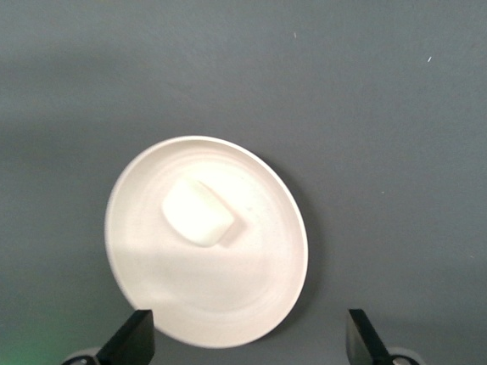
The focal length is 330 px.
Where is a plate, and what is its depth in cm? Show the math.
Pixel: (204, 293)
Edge pixels: (125, 168), (286, 314)
Span in pixels = √((286 − 125)² + (314 − 168)²) = 217 px
True span ≈ 19.7 cm
Distance = focal length × true span / span in pixels = 330 × 19.7 / 217 = 30.0 cm
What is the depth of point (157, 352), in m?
0.358
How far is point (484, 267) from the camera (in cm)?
27.2
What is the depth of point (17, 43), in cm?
33.6
